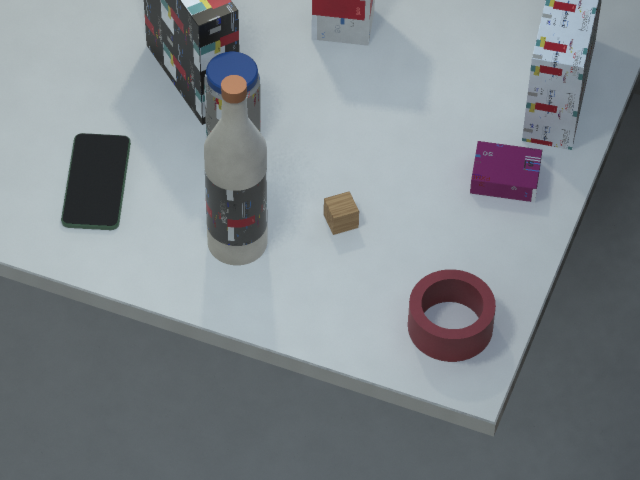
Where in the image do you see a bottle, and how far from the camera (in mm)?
(236,181), 2951 mm

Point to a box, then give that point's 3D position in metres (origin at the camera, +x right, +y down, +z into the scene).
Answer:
[190, 41], at (-0.165, -0.253, 3.126)

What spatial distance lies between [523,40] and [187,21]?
19.48 inches

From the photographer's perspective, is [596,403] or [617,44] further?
[596,403]

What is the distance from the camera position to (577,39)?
310.5 centimetres

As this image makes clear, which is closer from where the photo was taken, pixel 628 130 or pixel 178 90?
pixel 178 90

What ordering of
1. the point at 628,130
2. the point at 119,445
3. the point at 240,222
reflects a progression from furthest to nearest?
the point at 628,130, the point at 119,445, the point at 240,222

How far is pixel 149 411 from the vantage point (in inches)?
147.02

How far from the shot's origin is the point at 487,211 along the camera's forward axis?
3.142 metres

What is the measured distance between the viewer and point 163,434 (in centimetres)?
370.9

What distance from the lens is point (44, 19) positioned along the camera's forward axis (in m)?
3.335

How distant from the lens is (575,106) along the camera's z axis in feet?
10.293

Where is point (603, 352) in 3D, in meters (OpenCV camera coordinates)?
(0.441, 0.175, 3.812)

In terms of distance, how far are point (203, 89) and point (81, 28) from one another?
251 mm

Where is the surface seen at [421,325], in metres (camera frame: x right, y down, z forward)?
(0.123, 0.104, 2.971)

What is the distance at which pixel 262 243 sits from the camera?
3077 millimetres

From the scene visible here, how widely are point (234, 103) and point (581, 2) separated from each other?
1.751 ft

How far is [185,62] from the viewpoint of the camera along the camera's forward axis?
3180mm

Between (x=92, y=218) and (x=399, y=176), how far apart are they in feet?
1.313
